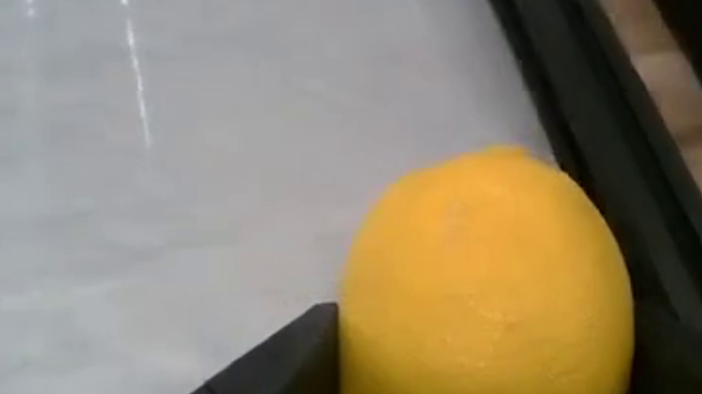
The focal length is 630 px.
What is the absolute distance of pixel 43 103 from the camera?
0.181 m

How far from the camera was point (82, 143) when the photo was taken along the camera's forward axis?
175 mm

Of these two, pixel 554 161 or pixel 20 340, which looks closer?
pixel 20 340

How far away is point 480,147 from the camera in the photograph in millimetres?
174

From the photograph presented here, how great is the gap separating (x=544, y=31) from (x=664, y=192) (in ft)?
0.206

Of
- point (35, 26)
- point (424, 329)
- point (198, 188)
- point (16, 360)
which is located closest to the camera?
point (424, 329)

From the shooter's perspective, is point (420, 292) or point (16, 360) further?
point (16, 360)

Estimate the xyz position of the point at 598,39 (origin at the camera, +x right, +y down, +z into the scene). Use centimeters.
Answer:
(7.5, -4.8, 18.4)

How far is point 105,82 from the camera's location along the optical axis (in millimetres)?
185

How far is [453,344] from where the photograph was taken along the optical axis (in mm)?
83

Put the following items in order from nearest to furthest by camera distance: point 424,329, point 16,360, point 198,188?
point 424,329 → point 16,360 → point 198,188

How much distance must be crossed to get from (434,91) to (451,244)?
0.103 metres

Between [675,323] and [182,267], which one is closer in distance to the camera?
[675,323]

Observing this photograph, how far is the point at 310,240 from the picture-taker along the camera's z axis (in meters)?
0.161

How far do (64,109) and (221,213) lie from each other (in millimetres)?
55

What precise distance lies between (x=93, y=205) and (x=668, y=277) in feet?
0.468

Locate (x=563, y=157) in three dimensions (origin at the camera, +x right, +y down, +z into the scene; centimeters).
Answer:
(5.9, -1.1, 16.9)

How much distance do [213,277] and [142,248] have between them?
0.020 m

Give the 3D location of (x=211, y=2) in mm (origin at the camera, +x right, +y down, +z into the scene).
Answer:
(-42, -60, 202)

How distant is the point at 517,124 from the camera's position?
0.587ft

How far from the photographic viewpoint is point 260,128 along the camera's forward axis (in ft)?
0.584

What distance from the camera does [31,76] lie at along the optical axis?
186 mm
